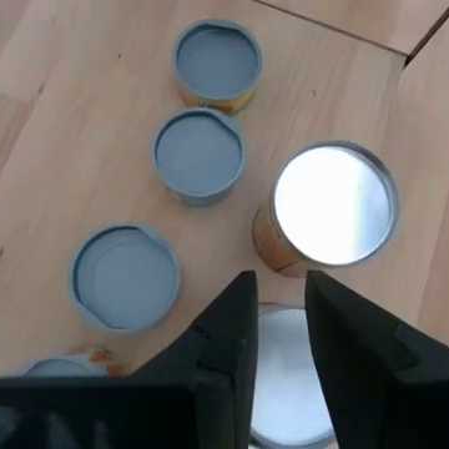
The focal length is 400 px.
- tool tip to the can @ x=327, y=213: 0.108 metres
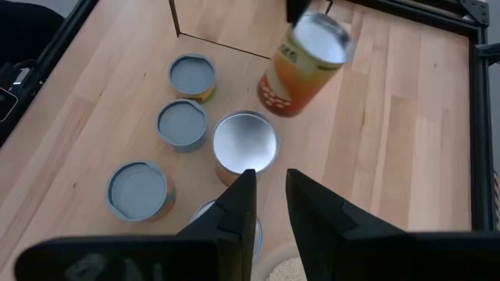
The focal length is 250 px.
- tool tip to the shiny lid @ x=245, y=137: 0.148 metres
